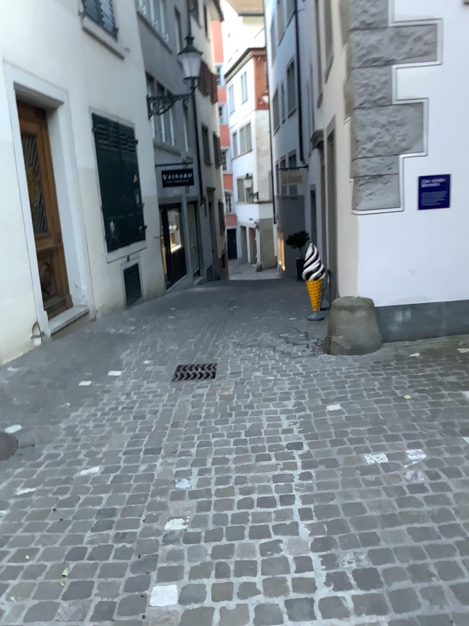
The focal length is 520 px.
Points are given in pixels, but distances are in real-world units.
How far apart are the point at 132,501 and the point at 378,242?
10.2 ft

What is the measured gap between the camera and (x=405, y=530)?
6.51ft

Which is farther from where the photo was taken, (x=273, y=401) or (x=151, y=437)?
(x=273, y=401)

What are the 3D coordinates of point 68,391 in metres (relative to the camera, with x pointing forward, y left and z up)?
(4.09, 1.30, -0.67)

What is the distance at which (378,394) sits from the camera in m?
3.45

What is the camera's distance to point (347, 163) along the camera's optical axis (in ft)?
14.6

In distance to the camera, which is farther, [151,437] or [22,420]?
[22,420]

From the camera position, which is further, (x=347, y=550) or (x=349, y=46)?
(x=349, y=46)

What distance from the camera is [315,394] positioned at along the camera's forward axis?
141 inches

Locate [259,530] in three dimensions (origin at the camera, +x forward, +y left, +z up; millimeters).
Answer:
(2100, -103, -909)

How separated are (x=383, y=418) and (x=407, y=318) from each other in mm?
1819

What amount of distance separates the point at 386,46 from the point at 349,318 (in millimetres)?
2231

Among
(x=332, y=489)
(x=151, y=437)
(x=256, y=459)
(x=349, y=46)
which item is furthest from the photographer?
(x=349, y=46)

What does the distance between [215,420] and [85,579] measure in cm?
149

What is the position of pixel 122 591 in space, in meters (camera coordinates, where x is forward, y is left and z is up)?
(1.84, 0.39, -1.01)

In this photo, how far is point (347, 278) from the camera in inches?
184

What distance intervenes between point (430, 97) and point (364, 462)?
3.18 m

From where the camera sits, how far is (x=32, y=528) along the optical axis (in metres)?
2.25

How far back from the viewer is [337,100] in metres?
4.56

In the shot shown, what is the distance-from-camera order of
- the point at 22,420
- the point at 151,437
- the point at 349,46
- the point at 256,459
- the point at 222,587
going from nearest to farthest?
the point at 222,587 < the point at 256,459 < the point at 151,437 < the point at 22,420 < the point at 349,46

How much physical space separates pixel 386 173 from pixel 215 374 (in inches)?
88.1

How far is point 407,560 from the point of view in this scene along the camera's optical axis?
1824 millimetres

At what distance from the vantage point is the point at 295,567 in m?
1.86
